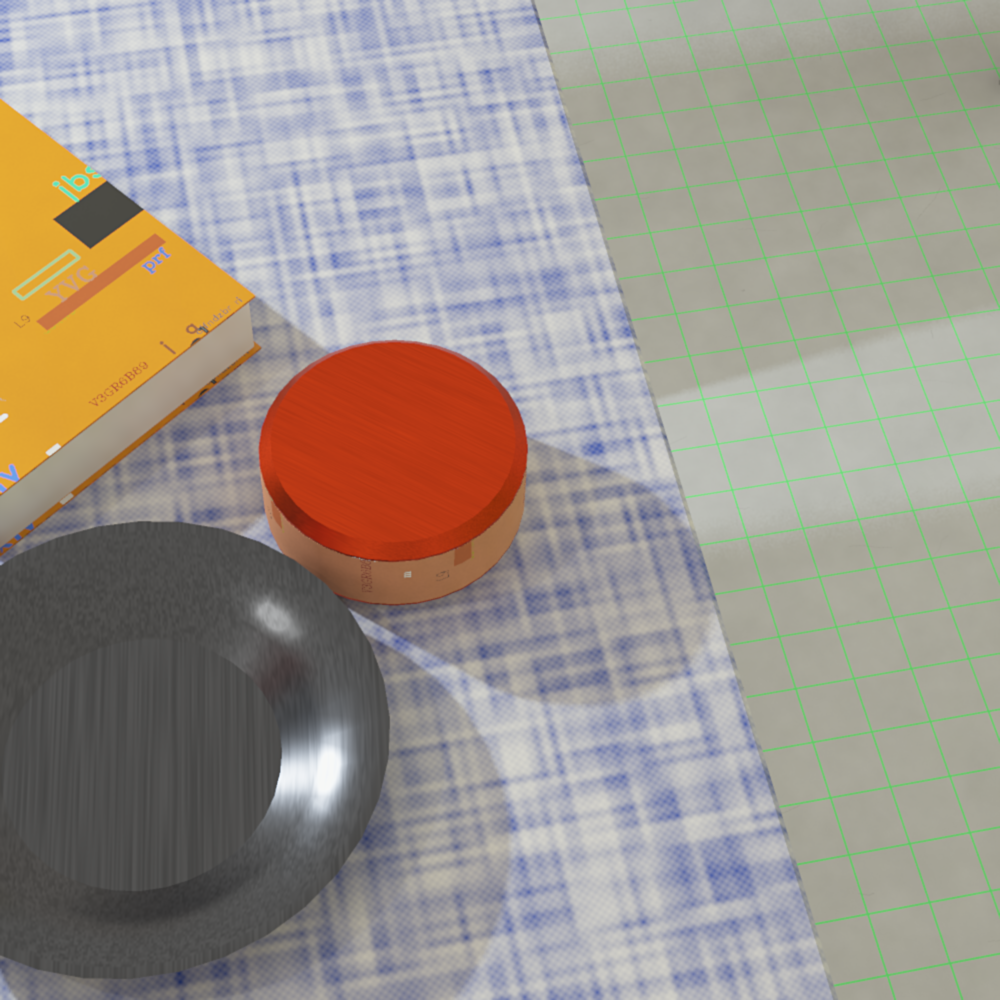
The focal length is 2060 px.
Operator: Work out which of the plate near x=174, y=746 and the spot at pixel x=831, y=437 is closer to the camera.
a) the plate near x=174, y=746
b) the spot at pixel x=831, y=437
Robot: a
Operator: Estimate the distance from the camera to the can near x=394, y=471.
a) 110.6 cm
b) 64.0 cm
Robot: b
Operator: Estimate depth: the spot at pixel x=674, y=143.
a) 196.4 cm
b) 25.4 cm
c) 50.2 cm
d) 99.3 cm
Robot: a
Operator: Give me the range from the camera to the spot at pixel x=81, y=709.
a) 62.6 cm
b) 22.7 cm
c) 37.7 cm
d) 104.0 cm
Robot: a
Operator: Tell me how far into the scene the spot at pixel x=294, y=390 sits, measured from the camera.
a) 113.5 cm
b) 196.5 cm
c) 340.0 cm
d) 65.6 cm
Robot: d
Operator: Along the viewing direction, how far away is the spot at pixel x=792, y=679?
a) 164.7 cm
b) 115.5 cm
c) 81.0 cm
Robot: a
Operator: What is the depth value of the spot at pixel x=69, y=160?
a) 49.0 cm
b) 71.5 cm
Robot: b
